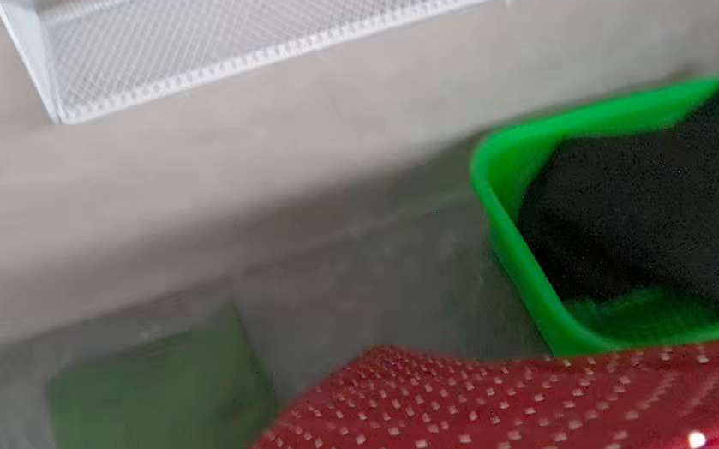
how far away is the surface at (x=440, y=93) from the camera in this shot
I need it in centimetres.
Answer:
Around 63.9 centimetres.
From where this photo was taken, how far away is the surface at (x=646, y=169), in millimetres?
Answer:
Roughly 579 millimetres from the viewpoint.
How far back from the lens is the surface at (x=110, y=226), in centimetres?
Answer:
About 56.4 centimetres from the camera.
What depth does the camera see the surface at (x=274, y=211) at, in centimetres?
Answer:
The surface at (x=274, y=211) sits about 64.5 centimetres away.
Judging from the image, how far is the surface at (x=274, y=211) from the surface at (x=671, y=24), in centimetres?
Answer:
Somewhere around 46.9 centimetres.
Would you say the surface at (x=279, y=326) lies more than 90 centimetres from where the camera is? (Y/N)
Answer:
N
